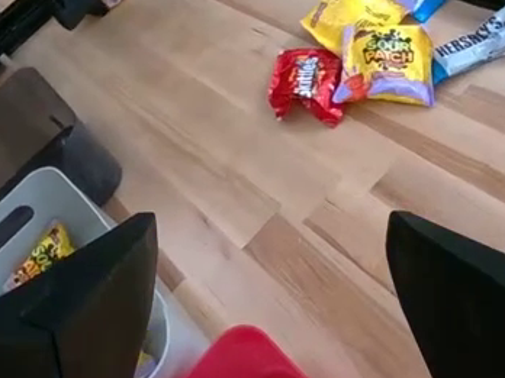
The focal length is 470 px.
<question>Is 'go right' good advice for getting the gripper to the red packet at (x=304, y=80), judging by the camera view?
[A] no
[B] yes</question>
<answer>B</answer>
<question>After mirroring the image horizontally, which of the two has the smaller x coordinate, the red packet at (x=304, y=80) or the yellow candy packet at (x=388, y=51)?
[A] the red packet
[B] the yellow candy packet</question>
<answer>B</answer>
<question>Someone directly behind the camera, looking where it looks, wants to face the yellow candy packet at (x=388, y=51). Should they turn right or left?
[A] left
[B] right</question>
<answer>B</answer>
